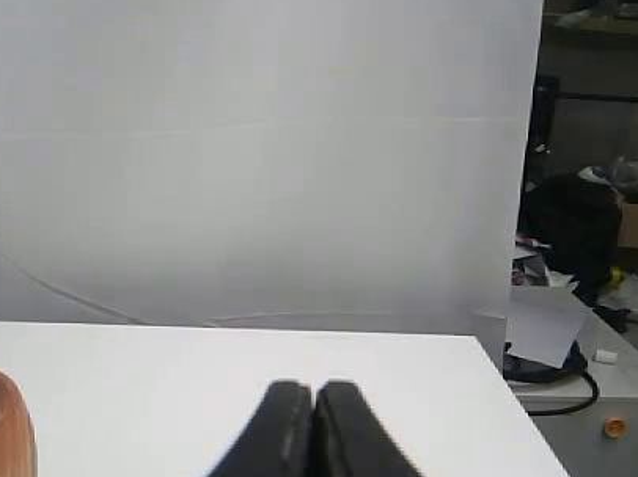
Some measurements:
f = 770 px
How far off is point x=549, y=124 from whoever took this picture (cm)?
Maybe 366.7 cm.
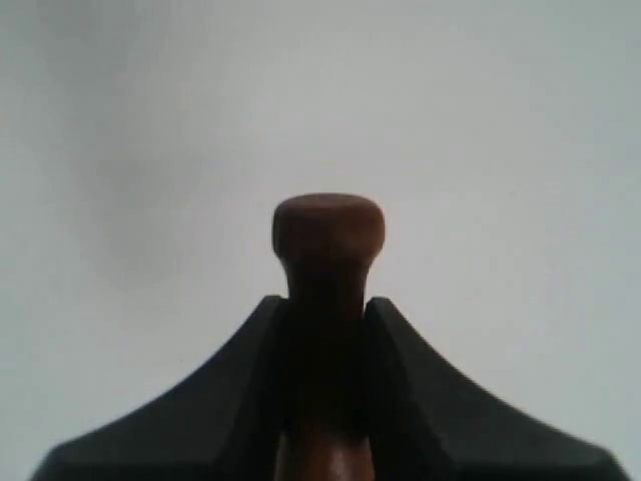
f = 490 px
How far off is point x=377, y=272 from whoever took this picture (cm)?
Maybe 28.8 cm.
